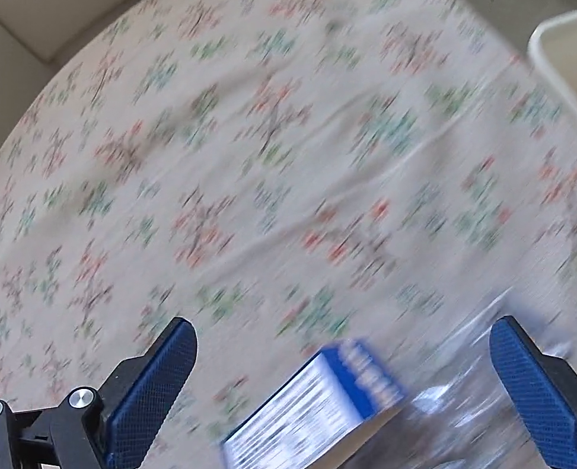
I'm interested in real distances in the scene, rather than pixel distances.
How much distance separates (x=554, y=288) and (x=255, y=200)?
19.3 cm

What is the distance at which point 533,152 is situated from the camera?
188 mm

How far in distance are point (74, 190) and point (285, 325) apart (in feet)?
0.76

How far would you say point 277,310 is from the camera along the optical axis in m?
0.22

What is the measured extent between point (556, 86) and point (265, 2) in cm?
26.1

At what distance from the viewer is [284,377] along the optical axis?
20.4 cm

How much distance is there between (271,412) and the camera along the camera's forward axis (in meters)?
0.18

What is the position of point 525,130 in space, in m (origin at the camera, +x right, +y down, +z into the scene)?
(0.151, -0.067, 0.193)

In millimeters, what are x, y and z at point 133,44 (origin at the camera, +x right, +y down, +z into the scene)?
(-173, -196, 328)

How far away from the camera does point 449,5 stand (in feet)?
0.80

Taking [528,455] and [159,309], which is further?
[159,309]

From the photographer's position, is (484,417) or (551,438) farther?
(484,417)

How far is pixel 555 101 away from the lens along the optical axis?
0.19 metres

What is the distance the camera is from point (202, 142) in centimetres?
26.8

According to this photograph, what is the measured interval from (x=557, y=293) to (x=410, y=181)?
0.11 metres

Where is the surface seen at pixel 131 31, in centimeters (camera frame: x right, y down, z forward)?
(-18.4, -22.1, 33.7)

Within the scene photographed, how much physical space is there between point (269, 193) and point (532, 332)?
18.2 centimetres

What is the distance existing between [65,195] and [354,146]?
0.26 m

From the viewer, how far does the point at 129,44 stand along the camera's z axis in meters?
0.33

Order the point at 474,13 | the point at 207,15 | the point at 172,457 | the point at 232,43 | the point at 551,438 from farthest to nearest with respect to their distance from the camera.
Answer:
1. the point at 207,15
2. the point at 232,43
3. the point at 474,13
4. the point at 172,457
5. the point at 551,438

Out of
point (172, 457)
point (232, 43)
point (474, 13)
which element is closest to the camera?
point (172, 457)

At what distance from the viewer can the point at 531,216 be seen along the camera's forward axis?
0.18 m

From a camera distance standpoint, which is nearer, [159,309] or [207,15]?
[159,309]
